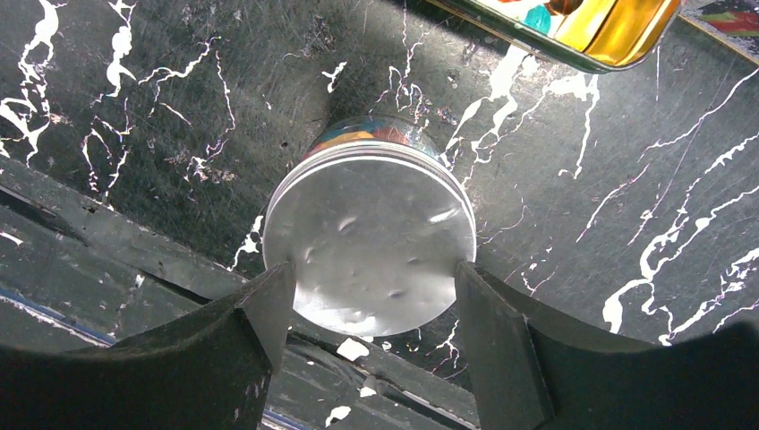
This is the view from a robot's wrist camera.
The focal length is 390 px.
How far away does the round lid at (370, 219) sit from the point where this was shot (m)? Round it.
0.14 m

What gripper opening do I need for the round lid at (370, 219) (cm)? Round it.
8 cm

